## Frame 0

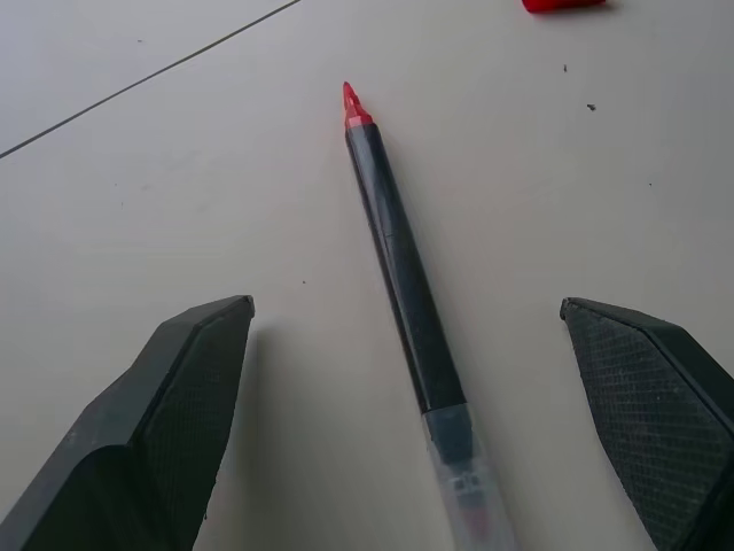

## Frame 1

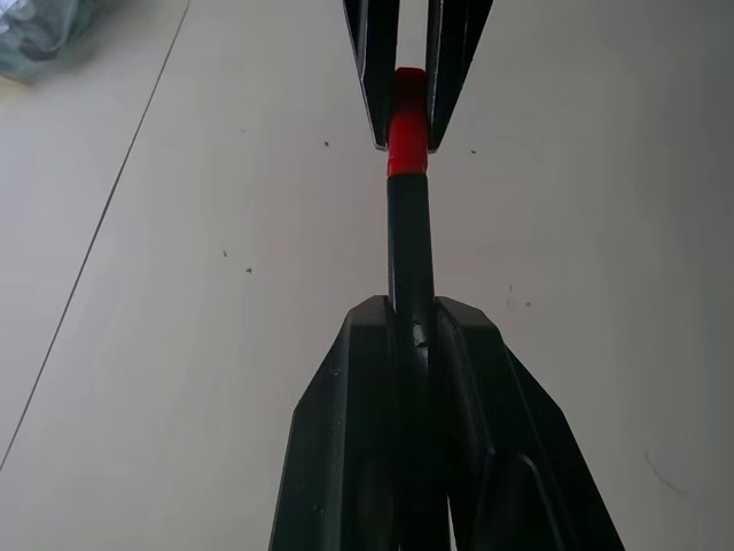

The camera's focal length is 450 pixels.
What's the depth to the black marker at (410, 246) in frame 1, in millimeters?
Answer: 94
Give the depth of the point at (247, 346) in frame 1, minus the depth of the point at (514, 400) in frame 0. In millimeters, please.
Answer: 87
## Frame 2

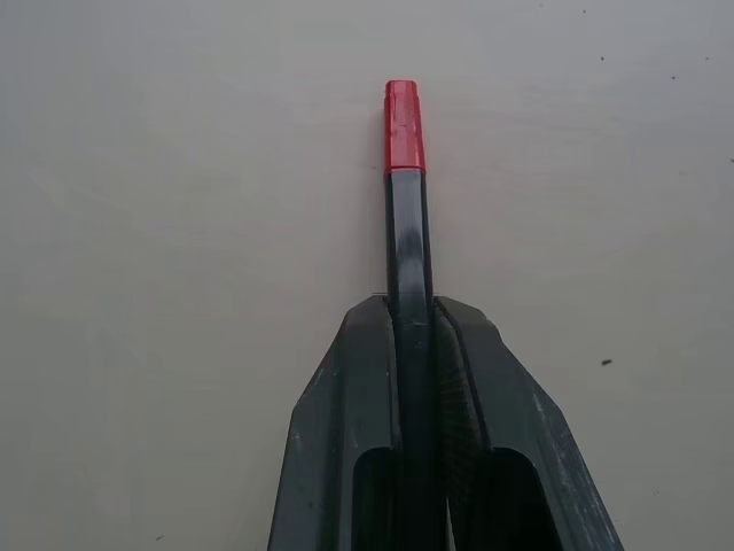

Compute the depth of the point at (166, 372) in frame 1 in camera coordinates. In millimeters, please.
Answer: 191
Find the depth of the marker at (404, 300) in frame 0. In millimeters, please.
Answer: 99
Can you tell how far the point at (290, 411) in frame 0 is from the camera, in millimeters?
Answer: 97
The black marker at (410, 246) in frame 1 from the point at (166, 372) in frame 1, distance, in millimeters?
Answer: 143
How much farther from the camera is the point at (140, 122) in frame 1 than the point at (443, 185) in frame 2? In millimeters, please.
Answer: 181
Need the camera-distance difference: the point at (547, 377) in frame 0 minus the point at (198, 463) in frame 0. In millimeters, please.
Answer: 27
